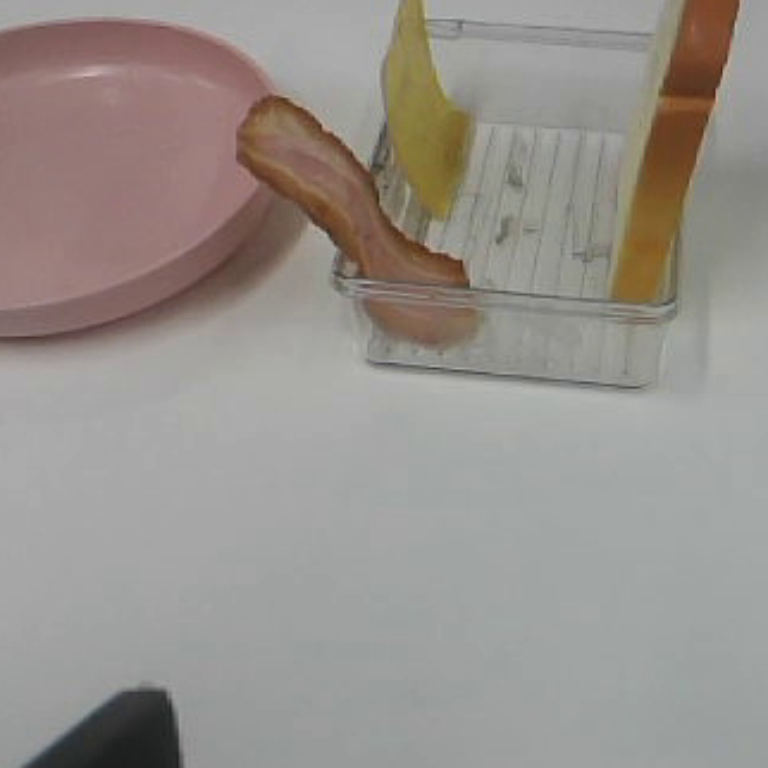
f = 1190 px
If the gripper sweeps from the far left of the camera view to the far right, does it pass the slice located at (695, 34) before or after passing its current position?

after

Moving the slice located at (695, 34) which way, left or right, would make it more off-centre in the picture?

right

